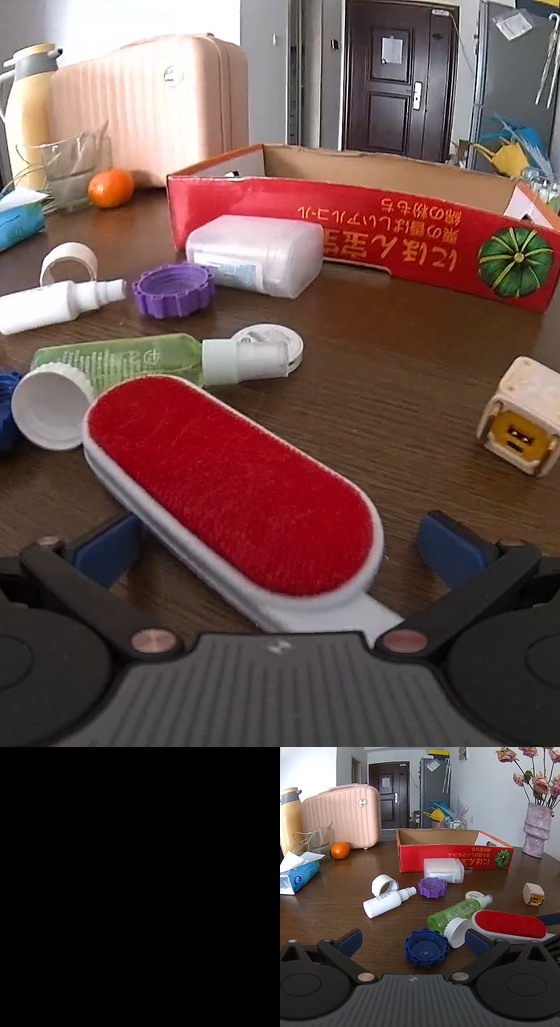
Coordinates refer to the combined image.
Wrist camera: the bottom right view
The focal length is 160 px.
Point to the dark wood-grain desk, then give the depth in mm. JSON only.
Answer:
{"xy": [328, 915], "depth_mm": 248}

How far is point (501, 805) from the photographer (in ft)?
3.745

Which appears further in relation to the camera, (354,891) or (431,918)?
(354,891)

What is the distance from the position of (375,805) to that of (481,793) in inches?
58.18

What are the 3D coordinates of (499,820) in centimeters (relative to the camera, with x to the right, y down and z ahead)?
(70.4, -57.9, 121.0)

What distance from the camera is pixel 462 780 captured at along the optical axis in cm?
190.1

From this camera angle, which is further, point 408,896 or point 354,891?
point 354,891

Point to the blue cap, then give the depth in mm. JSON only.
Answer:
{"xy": [426, 950], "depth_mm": 191}

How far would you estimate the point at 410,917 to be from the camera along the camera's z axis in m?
0.254

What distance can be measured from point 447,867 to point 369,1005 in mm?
311

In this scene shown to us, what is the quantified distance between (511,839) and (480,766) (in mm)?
996

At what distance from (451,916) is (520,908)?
0.555 ft

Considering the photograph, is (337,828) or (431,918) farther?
(337,828)

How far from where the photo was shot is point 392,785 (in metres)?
3.877

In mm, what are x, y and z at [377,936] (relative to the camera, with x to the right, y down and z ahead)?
(-61, 70, 217)

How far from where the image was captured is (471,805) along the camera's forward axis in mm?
1770

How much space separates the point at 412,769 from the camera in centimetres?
365.5

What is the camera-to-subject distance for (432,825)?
2840 millimetres

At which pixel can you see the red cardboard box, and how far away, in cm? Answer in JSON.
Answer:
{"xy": [479, 859], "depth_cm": 39.8}

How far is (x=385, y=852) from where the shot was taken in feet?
1.718
